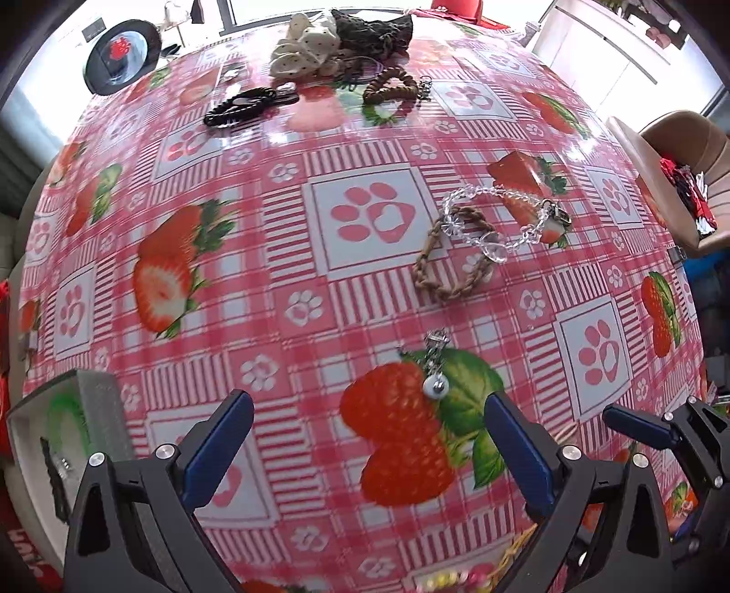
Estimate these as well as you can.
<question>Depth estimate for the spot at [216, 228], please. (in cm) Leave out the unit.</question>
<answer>15.2</answer>
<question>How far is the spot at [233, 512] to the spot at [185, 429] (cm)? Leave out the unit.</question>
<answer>5.4</answer>
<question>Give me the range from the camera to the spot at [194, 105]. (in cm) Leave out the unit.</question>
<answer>19.1</answer>
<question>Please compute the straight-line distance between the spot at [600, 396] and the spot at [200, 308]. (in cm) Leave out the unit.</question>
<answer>25.8</answer>
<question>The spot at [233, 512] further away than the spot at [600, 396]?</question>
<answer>No</answer>
